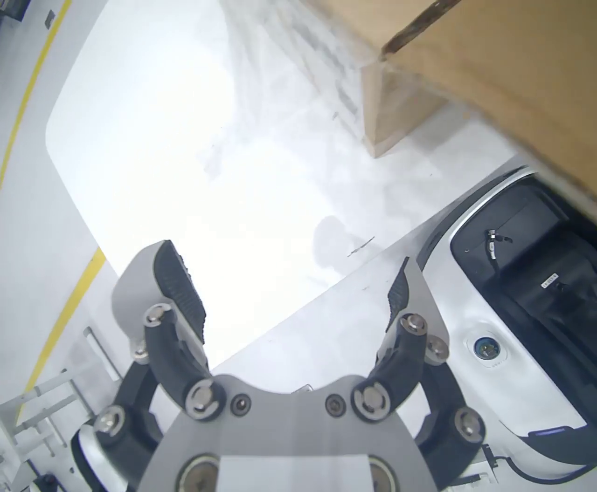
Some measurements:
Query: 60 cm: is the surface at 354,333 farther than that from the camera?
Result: Yes.
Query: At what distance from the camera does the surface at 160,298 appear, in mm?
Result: Approximately 89 mm.
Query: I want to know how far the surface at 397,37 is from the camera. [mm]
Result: That's 80 mm.
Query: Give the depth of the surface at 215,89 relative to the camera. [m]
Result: Depth: 0.281 m.
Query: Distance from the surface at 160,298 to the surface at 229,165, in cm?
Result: Somewhere around 23.9 cm.
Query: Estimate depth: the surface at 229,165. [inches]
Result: Around 11.4 in.
